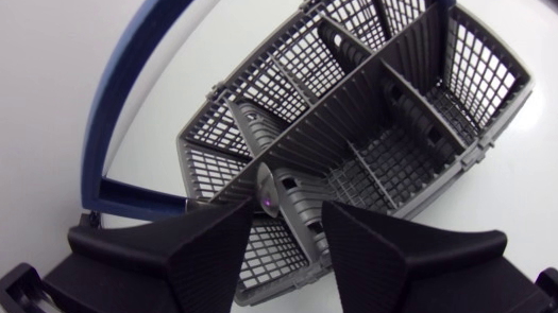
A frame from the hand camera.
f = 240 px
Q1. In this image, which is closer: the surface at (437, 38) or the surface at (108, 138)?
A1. the surface at (108, 138)

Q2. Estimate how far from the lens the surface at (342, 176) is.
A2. 20.6 centimeters

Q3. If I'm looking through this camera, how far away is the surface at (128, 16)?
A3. 37.5 centimeters

